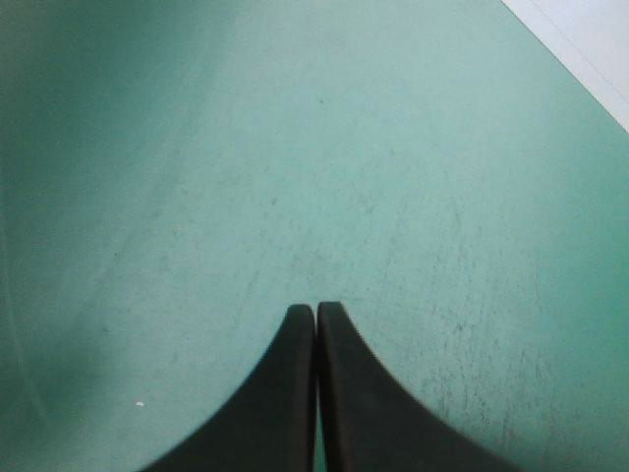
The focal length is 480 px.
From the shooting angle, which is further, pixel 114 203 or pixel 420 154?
pixel 420 154

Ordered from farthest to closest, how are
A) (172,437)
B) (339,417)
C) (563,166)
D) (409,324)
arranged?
(563,166) > (409,324) > (172,437) > (339,417)

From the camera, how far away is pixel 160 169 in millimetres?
262

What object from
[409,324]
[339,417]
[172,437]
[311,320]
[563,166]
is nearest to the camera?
[339,417]

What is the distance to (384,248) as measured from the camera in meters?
0.340

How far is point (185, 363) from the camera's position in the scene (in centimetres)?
24.5

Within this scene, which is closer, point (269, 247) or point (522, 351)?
point (269, 247)

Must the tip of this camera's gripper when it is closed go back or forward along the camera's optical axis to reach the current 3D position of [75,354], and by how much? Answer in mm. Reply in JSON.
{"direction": "forward", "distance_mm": 99}

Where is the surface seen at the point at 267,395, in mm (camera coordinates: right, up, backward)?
(-7, -29, -78)

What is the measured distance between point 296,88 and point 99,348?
0.200m

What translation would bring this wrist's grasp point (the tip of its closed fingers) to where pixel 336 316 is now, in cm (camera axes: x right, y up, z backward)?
(0.4, 0.8, 1.3)

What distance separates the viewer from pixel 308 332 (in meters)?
0.100

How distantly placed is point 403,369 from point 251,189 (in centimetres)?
15.6

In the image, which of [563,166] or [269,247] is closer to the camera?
[269,247]

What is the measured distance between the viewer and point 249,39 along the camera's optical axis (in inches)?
12.49

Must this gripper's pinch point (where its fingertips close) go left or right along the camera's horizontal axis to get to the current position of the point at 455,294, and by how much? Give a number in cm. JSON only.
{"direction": "right", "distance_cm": 10.8}

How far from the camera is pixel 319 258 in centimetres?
30.7

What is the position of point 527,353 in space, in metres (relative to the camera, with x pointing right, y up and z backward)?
(0.176, -0.116, -0.399)

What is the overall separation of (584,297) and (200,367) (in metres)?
0.385

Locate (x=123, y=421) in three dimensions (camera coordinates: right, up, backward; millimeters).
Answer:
(-85, -95, -223)

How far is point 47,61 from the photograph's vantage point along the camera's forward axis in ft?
0.798

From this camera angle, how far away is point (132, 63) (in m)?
0.268

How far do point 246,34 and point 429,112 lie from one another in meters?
0.170

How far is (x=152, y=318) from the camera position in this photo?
0.791 feet

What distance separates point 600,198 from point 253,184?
42.9 cm

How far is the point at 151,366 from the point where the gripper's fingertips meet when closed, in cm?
14.6

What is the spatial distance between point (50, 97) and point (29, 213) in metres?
0.059
